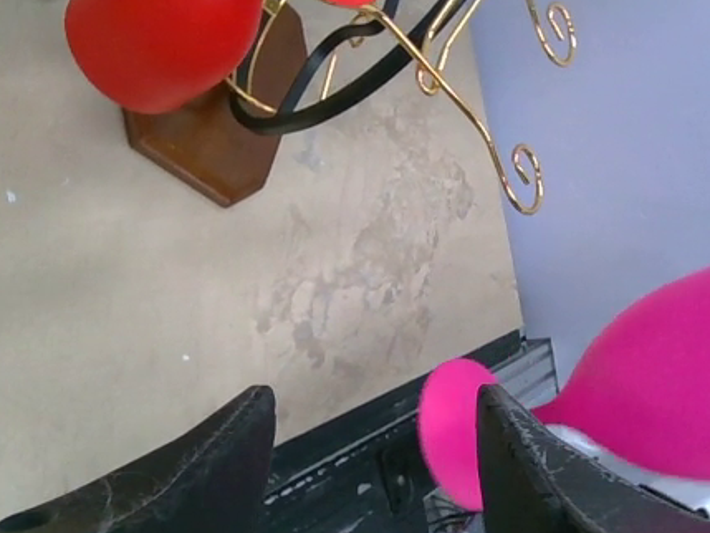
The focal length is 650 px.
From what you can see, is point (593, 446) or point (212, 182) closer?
point (593, 446)

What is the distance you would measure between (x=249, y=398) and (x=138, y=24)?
26.9 cm

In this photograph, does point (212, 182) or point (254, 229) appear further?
point (254, 229)

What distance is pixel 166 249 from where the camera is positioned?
0.510 m

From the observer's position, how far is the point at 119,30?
341mm

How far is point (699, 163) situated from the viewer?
748 millimetres

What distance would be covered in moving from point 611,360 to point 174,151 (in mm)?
380

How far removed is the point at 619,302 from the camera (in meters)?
0.840

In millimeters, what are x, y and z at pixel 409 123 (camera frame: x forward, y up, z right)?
(753, 166, 64)

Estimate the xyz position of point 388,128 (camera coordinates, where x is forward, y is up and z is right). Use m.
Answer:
(0.723, 0.153, 0.038)

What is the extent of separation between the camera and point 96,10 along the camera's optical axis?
1.128 ft

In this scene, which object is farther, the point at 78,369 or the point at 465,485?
the point at 78,369

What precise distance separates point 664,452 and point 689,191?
643 mm

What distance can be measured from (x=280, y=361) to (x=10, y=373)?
0.218m

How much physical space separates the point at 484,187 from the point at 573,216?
132 millimetres

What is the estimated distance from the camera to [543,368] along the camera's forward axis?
907 mm

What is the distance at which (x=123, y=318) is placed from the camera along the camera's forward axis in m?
0.477

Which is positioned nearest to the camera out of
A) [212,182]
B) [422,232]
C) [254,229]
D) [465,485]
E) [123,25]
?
[465,485]

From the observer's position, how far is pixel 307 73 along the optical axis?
0.456 meters

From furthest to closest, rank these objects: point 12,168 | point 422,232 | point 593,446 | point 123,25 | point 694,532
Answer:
1. point 422,232
2. point 12,168
3. point 123,25
4. point 593,446
5. point 694,532

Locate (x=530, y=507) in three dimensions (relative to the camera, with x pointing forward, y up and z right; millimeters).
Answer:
(78, -30, 22)

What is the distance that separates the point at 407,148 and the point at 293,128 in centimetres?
32.9

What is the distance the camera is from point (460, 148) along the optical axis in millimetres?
825
